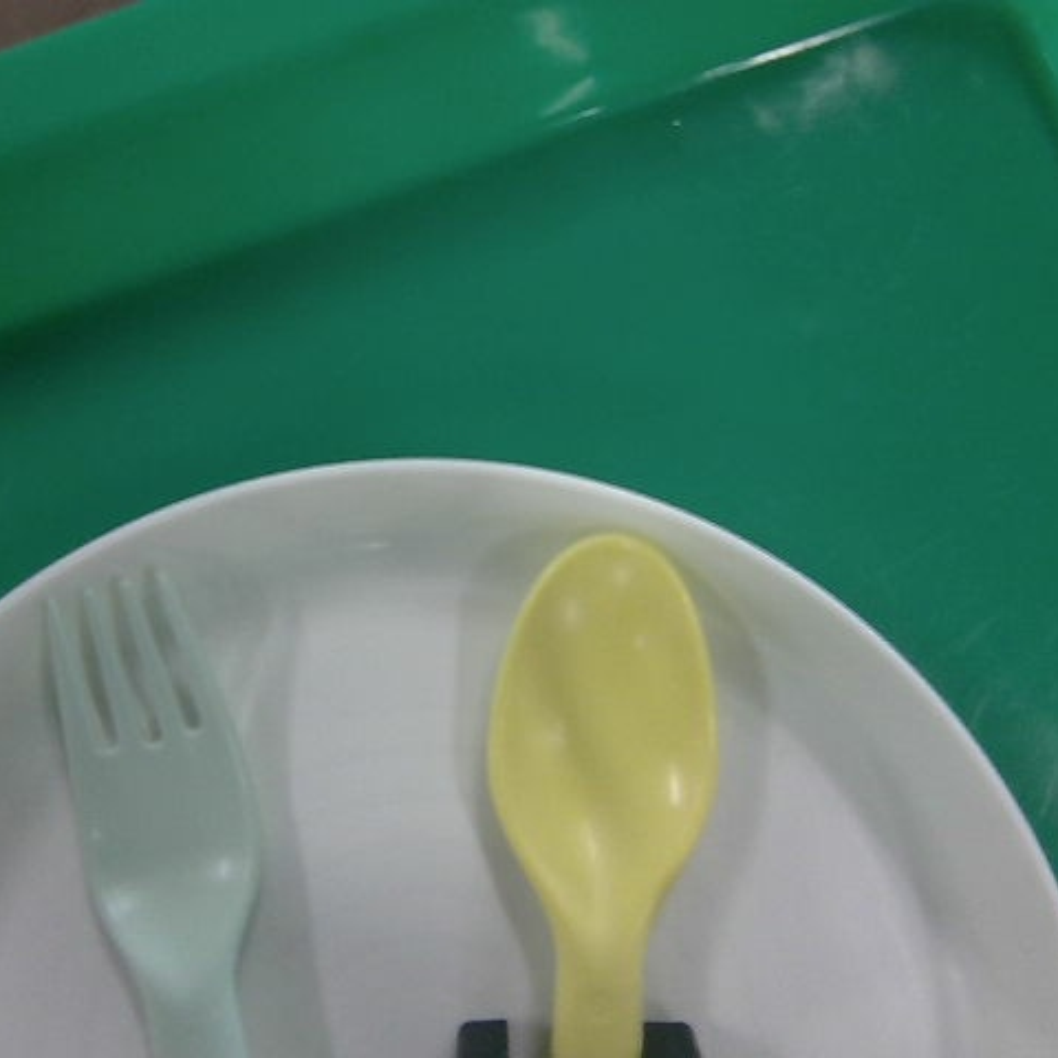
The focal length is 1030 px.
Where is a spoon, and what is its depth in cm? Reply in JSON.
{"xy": [602, 737], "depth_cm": 15.1}
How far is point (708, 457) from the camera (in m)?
0.164
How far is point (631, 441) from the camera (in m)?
0.164
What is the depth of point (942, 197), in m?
0.168
